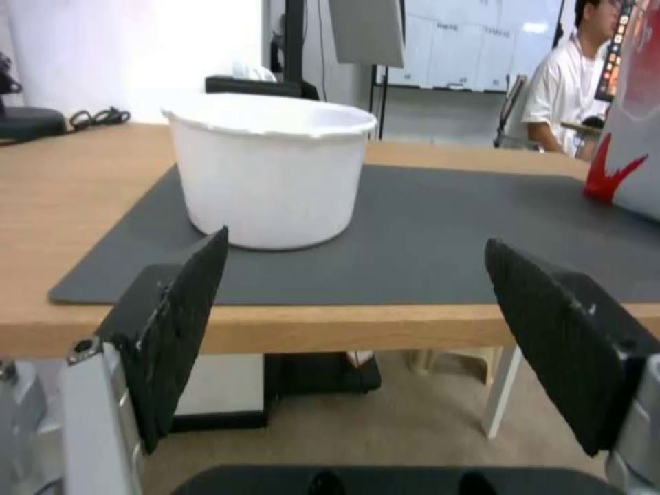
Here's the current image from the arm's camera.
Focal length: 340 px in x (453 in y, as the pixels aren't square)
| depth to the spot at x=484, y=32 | 114 inches |
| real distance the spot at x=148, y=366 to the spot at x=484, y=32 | 137 inches |
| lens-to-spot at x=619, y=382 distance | 3 inches |
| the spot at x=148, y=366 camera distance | 3 inches |
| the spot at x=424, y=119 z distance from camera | 127 inches |
